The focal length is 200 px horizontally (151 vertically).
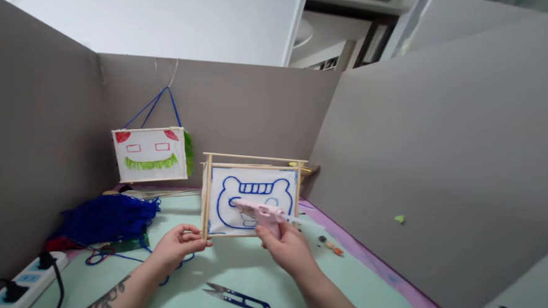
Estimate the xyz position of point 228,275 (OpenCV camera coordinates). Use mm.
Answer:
(-84, 330, 360)

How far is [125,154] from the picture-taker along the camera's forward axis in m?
0.45

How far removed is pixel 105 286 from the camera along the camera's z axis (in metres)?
0.24

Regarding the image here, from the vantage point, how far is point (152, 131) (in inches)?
18.68

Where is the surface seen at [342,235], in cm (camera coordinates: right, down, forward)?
(19.1, 31.6, 62.4)

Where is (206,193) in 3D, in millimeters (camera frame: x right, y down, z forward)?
(-129, 105, 368)

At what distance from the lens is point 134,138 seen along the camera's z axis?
45.6 cm

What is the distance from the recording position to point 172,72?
0.58 meters

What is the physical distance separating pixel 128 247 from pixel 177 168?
0.29 metres

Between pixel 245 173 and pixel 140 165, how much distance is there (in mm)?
309

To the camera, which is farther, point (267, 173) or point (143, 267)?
point (267, 173)

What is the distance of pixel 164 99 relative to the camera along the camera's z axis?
0.59m

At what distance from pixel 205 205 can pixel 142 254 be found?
218mm

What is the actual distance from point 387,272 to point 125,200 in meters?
0.67

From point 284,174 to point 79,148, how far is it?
615 mm

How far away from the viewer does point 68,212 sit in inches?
13.16

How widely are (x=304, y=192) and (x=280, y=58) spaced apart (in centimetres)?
203.7

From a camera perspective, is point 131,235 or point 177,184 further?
point 177,184

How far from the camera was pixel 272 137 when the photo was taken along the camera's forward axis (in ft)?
3.34

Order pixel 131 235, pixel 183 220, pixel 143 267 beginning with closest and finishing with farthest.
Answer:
pixel 143 267 < pixel 131 235 < pixel 183 220

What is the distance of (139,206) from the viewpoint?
413 mm

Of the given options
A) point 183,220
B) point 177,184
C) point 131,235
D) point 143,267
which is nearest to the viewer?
point 143,267

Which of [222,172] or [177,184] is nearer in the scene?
[222,172]
